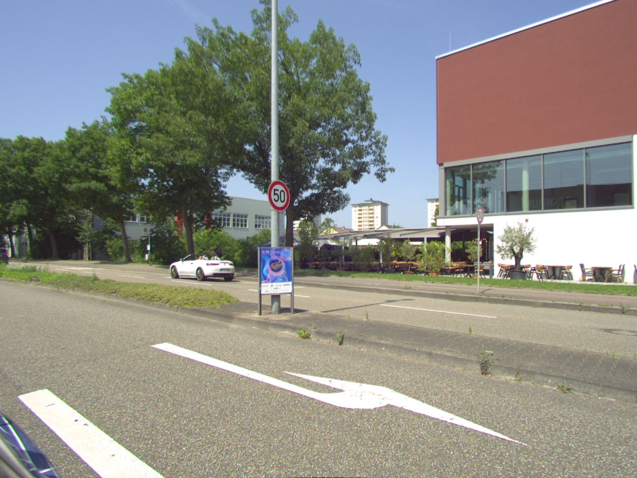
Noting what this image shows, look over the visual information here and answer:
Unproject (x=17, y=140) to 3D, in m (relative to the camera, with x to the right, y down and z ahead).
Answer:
(-39.69, -12.69, 53.63)

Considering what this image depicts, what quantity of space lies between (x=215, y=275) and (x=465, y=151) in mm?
17093

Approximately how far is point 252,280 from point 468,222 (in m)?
13.9

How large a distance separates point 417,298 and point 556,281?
25.5 feet

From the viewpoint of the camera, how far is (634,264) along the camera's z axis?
19153 mm

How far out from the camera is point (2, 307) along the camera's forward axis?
1020cm

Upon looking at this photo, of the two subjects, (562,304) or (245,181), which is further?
(245,181)

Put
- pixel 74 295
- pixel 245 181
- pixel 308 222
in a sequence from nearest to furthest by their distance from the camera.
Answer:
pixel 74 295, pixel 308 222, pixel 245 181

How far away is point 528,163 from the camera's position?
23.0 meters

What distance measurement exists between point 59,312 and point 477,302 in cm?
1178

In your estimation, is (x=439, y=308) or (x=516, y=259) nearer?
(x=439, y=308)

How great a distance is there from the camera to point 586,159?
20.8 m

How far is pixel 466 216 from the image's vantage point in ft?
81.7

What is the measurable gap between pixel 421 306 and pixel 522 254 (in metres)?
10.6

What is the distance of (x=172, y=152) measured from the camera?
23.0m

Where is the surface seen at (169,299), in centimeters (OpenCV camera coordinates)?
(-338, 135, 916)

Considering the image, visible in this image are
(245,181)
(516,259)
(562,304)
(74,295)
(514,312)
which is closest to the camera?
(514,312)

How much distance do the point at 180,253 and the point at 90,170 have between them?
12314 millimetres

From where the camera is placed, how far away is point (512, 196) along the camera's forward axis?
119 ft

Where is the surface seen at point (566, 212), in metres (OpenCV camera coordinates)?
(13.47, -1.41, 21.17)

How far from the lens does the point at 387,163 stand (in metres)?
22.9

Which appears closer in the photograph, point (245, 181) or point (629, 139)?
point (629, 139)

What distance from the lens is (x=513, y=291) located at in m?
14.2
